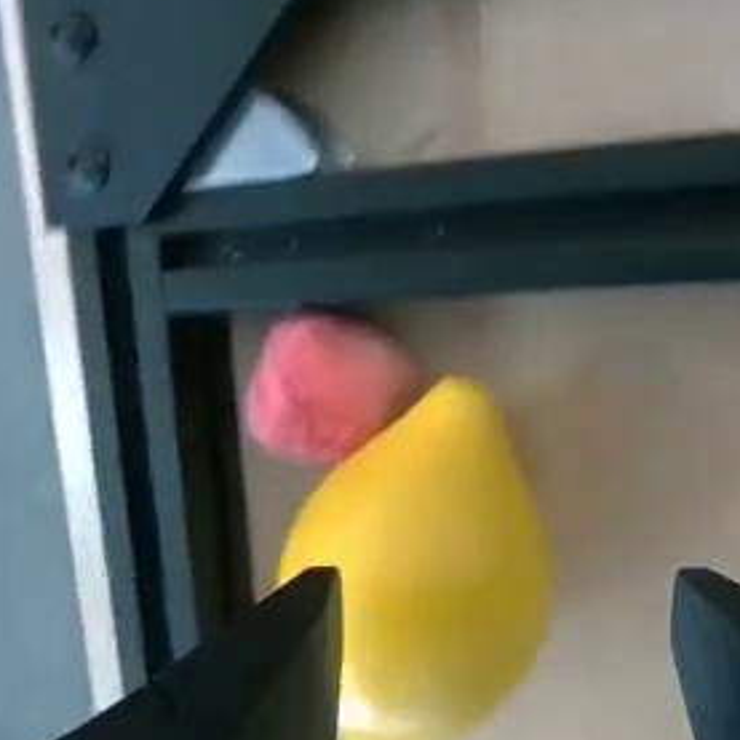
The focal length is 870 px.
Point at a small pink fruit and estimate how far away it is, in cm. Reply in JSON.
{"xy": [324, 388], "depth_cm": 13.9}
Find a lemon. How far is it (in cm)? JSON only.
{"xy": [428, 581], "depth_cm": 12.5}
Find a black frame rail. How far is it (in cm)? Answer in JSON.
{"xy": [719, 204], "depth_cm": 12.0}
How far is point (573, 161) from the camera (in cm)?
12.2
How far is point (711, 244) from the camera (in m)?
0.12
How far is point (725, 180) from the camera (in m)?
0.12
